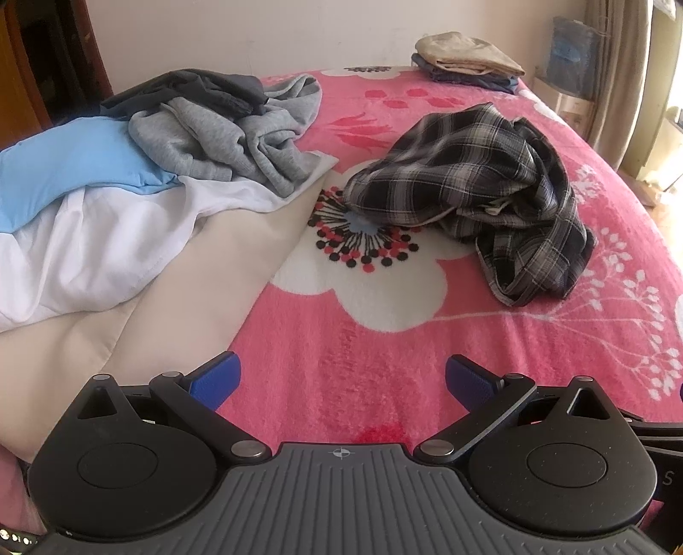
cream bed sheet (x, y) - (192, 290)
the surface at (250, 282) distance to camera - 10.4 inches
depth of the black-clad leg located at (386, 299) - not in this picture
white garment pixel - (106, 243)
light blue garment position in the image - (77, 162)
